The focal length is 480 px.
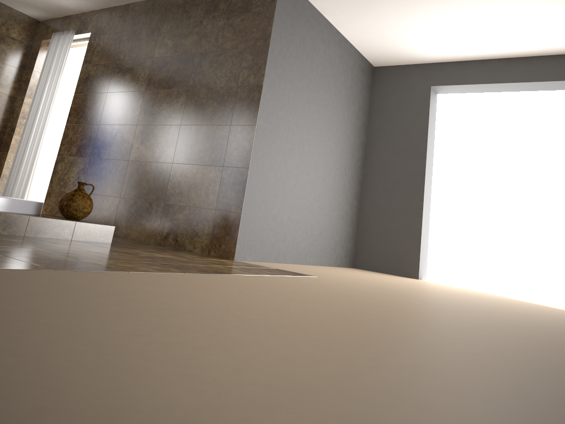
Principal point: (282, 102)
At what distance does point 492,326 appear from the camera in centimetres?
197

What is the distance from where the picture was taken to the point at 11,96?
19.8 ft

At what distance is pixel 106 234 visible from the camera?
341cm

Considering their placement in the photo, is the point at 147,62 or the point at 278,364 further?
the point at 147,62

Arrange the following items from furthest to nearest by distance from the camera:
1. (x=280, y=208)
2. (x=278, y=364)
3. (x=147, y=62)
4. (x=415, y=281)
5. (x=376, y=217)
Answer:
(x=376, y=217), (x=147, y=62), (x=415, y=281), (x=280, y=208), (x=278, y=364)

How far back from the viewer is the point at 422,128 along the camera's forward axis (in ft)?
18.4

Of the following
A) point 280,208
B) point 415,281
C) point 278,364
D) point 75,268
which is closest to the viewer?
point 278,364

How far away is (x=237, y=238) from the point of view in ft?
12.1

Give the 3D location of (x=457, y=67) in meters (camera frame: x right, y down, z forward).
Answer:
(2.06, -0.41, 5.61)

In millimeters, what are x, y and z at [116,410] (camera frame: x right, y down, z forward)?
(-199, 370, 573)

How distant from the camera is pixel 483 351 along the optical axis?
1.36 metres

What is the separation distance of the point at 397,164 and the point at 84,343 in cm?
510

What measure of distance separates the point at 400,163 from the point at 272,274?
123 inches

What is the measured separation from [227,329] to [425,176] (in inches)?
183

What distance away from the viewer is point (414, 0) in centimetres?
445

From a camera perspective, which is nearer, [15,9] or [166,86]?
[166,86]

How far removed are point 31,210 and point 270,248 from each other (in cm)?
187

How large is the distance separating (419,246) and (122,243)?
3.19 m

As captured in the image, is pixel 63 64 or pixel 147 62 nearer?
pixel 147 62

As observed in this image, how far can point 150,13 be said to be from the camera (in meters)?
5.16

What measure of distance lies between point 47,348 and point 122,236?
3.82m

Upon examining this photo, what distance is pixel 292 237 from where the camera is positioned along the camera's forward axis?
4385 mm

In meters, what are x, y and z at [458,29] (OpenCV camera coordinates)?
(1.79, -0.74, 4.87)
